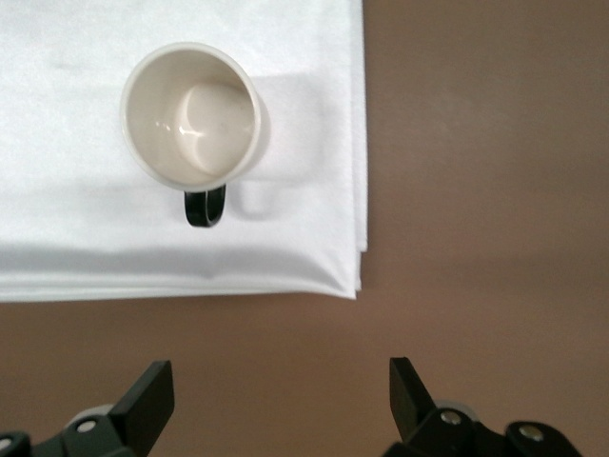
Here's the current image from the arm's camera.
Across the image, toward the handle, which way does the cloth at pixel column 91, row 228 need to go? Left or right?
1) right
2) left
1
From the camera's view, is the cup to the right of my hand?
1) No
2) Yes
1
